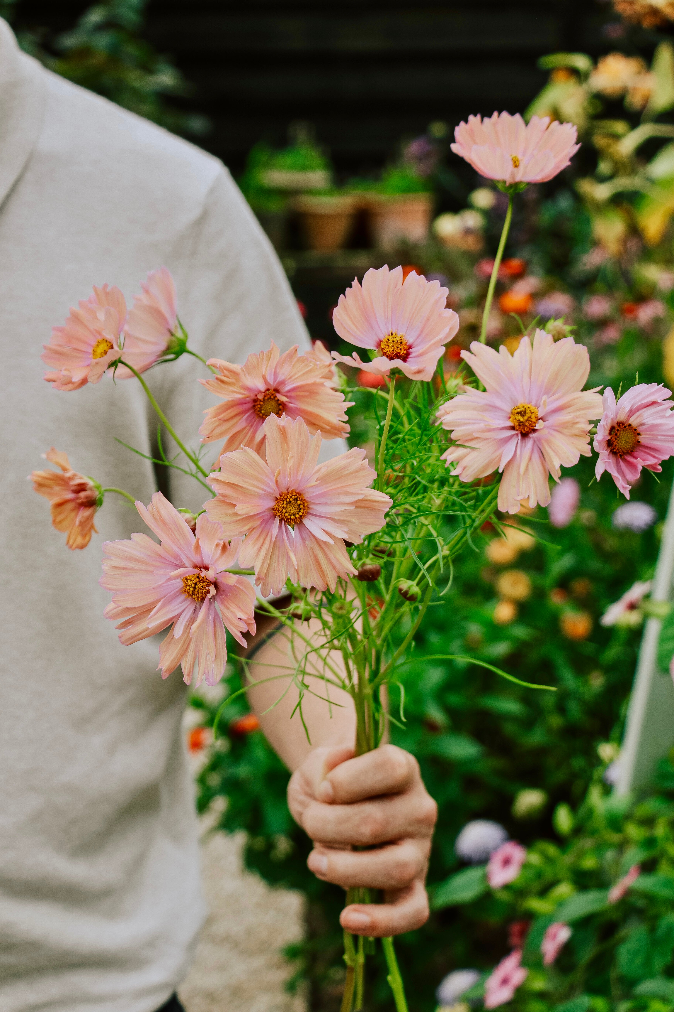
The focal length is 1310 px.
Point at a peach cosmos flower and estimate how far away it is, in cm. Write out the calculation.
Pixel: (178, 591)
Edge pixels: (135, 504), (220, 676)
Size in pixels = sqrt((220 - 135)**2 + (676 - 504)**2) = 192 px
Actual size ~ 8.1 cm
Depth = focal length * actual size / size in pixels = 1310 * 8.1 / 192 = 55.3 cm
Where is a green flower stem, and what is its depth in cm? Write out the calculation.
Pixel: (495, 271)
Edge pixels: (480, 342), (511, 193)
Size in pixels = sqrt((511 - 480)**2 + (342 - 193)**2) = 152 px
Actual size ~ 6.9 cm
Depth = focal length * actual size / size in pixels = 1310 * 6.9 / 152 = 59.5 cm
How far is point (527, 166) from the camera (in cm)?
61.9
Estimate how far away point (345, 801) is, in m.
0.712
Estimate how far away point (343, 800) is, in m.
0.710
